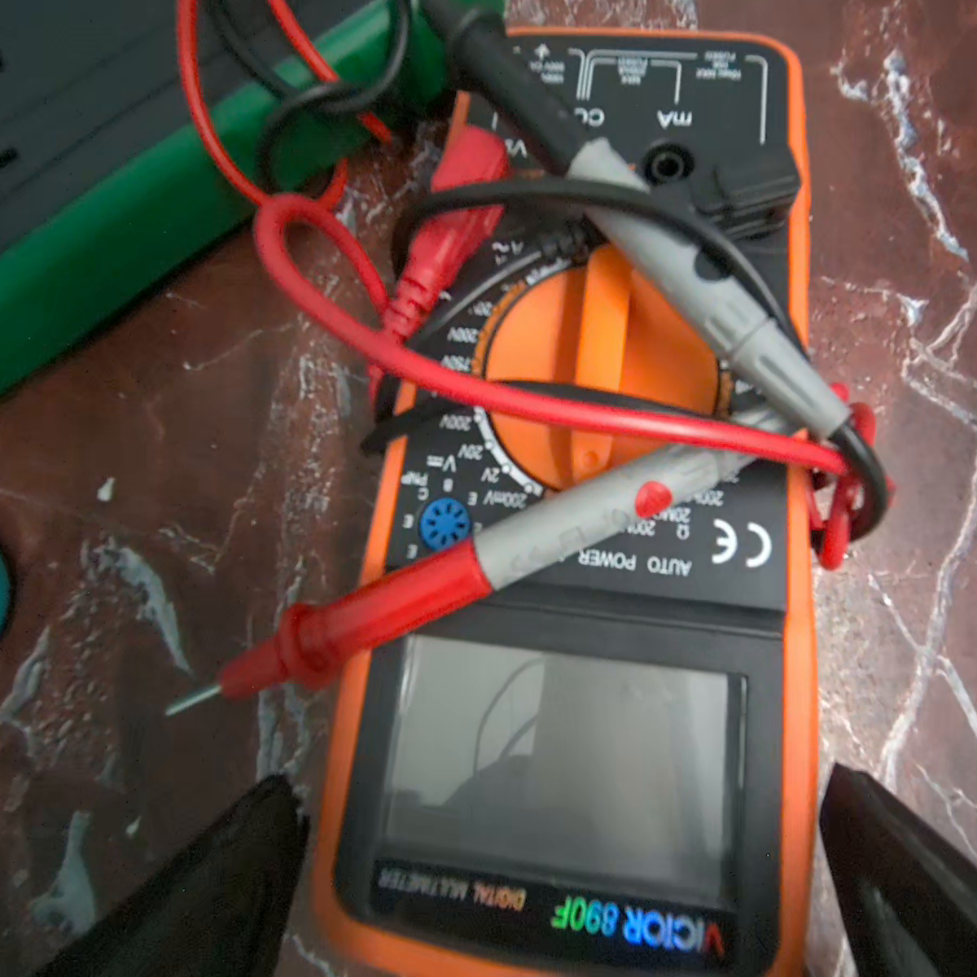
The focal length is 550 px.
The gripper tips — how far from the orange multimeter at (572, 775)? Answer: roughly 1.0 cm
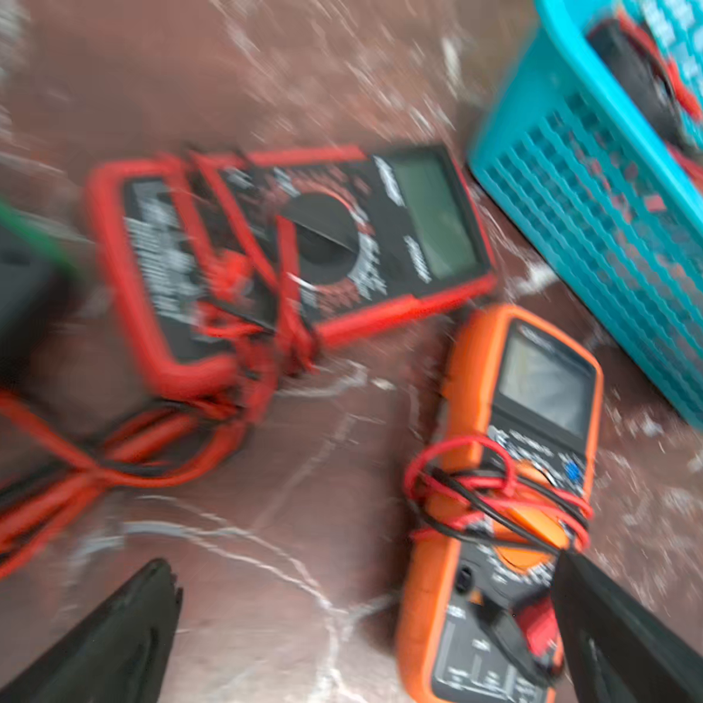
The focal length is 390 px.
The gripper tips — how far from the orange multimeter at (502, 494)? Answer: roughly 9.8 cm
